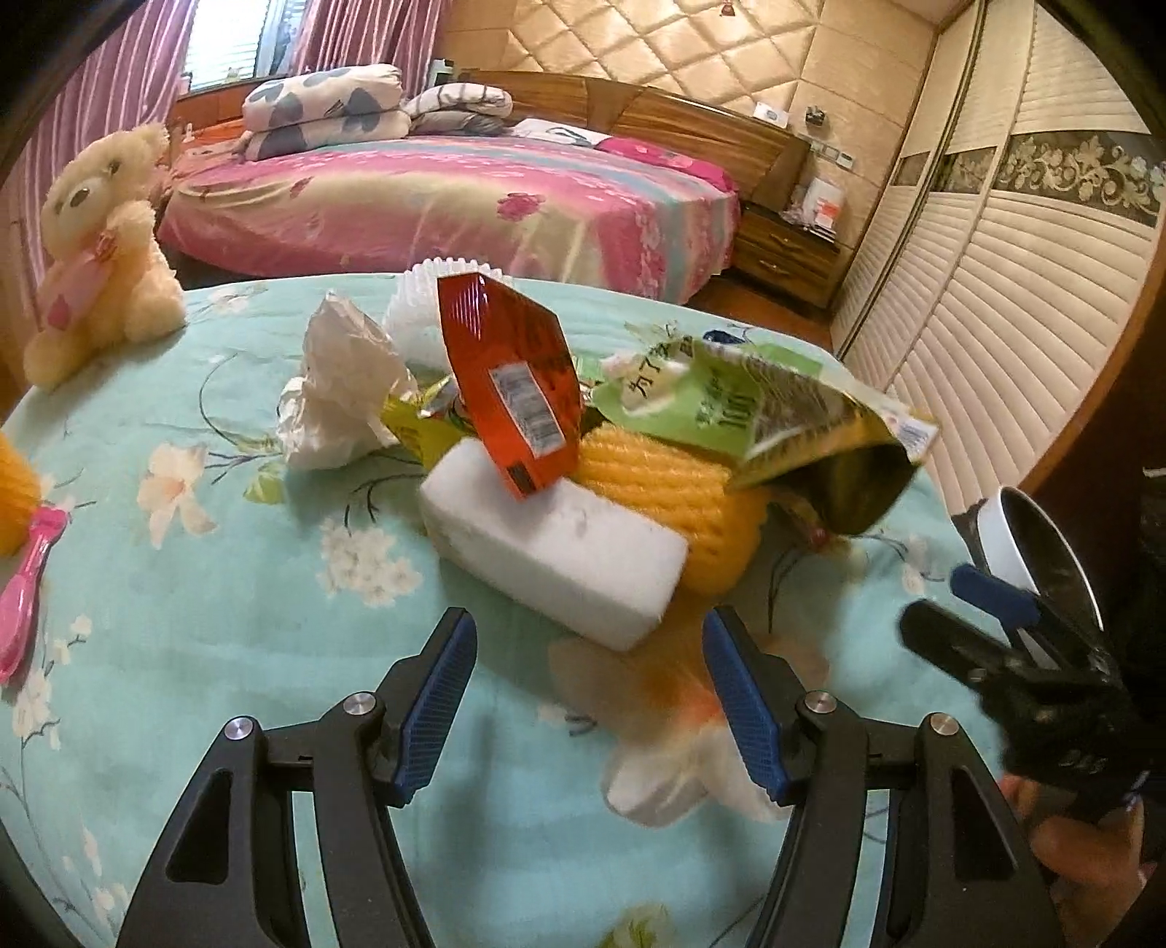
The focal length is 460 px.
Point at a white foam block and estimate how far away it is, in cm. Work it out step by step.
Pixel: (557, 544)
Edge pixels: (426, 477), (668, 604)
Span in the image = √((668 - 426)² + (604 - 477)²) = 273 px
Physical span ≈ 8.1 cm
Distance from the camera = focal length · physical span / span in the image = 460 · 8.1 / 273 = 13.6 cm
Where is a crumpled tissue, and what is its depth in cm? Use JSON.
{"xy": [343, 394], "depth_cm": 15.7}
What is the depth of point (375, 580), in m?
0.15
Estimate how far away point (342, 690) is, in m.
0.12
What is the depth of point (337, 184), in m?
0.60
